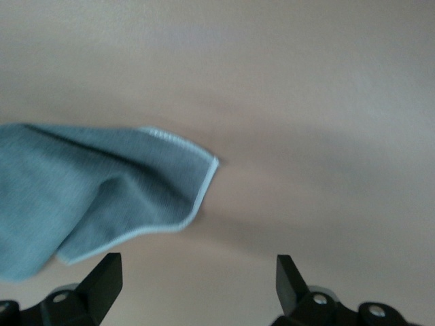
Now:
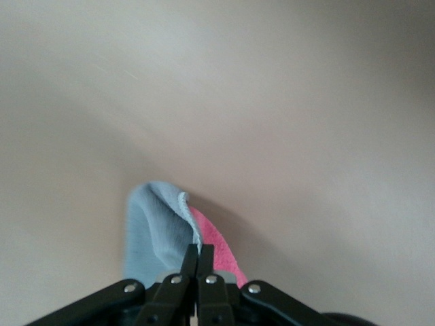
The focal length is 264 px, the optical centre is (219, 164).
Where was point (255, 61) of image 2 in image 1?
out of view
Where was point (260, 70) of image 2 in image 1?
out of view
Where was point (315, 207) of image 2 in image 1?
[144, 73]
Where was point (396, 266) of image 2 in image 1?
[273, 116]
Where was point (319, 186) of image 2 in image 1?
[137, 41]
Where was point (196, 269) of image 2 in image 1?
on the gripper
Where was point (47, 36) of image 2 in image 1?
out of view
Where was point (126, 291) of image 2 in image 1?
on the gripper
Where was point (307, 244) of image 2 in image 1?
[156, 127]
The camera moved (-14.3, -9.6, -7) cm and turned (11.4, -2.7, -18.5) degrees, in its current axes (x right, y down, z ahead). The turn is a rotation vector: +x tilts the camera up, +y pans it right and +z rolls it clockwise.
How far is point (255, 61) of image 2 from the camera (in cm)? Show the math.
Same point in image 1: out of view, so can't triangulate
Depth by eye ≈ 29.4 cm
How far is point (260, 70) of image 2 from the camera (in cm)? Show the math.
Same point in image 1: out of view, so can't triangulate
Depth by eye ≈ 29.5 cm
